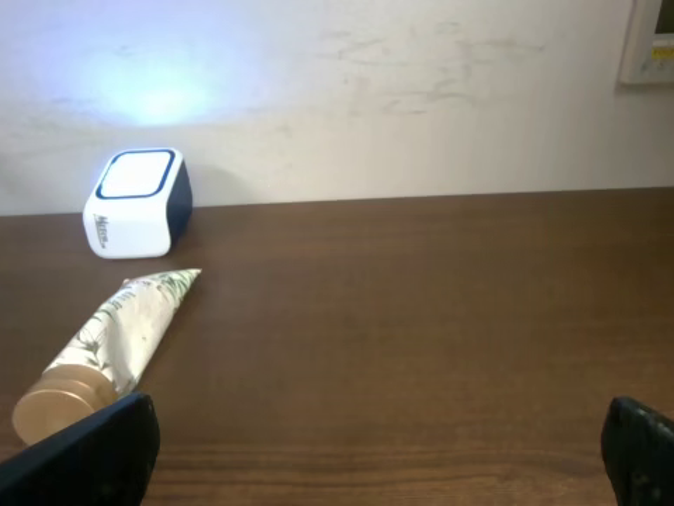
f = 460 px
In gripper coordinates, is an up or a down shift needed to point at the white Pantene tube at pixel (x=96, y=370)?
Move down.
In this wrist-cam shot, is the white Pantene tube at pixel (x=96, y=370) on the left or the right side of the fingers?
Left, judging by the image.
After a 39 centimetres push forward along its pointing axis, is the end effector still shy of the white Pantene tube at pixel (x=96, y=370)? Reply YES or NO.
NO.
